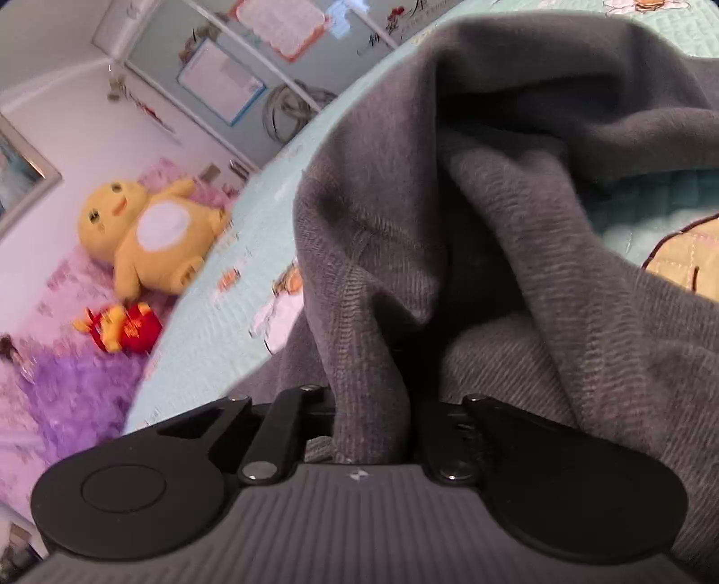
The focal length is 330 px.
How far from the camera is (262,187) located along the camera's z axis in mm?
1071

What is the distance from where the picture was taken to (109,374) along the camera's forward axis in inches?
29.83

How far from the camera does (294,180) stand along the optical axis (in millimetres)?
686

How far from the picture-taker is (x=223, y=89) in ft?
6.251

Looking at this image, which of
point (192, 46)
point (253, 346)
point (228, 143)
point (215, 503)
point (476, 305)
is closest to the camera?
point (215, 503)

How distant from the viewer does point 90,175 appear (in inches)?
49.51

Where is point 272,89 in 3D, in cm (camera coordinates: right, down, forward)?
(-62.3, -141.6, 193.2)

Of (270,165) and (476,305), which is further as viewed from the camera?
(270,165)

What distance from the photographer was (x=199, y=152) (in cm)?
199.6

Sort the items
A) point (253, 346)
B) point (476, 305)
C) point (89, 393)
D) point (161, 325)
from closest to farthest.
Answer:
1. point (476, 305)
2. point (253, 346)
3. point (89, 393)
4. point (161, 325)

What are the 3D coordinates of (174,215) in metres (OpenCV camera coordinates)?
(-0.710, -0.299, 1.094)

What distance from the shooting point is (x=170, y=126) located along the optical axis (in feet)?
6.057

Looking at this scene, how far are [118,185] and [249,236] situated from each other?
0.859m

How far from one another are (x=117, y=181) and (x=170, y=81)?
1.416 metres

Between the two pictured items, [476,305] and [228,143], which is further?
[228,143]

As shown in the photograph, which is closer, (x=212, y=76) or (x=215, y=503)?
(x=215, y=503)

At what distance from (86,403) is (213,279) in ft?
1.843

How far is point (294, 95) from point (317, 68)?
246 millimetres

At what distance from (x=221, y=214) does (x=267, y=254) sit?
2.875 feet

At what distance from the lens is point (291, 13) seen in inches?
60.80

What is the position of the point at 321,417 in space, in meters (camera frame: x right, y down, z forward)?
(-0.012, 0.035, 0.091)

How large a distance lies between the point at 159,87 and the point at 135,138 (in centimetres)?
63.8

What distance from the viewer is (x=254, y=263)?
51.7 centimetres
